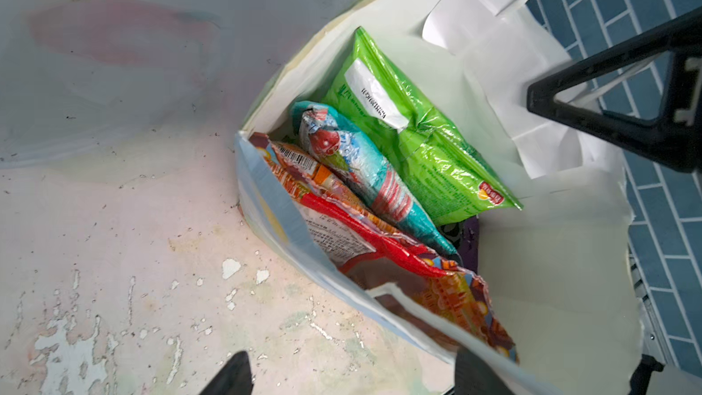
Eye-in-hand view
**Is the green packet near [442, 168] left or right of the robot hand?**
right

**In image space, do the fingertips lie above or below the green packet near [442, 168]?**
below

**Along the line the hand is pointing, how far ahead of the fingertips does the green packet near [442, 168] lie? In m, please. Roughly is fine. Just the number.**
0.13

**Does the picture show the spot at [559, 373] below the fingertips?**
yes

